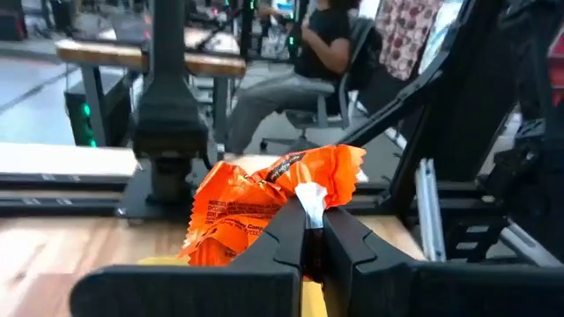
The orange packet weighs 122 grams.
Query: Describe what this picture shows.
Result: A black gripper holds a shiny orange packet over a wooden surface, with robot equipment and a seated person in the blurry background.
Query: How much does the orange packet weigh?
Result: 122 grams
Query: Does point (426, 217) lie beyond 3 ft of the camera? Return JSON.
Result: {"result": false}
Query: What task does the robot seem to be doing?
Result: It seems to be picking up or moving a packet with its gripper.
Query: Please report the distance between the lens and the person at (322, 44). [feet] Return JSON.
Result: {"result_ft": 5.6}
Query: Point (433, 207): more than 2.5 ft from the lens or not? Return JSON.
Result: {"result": false}
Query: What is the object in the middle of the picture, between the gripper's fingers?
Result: A crinkled orange packet
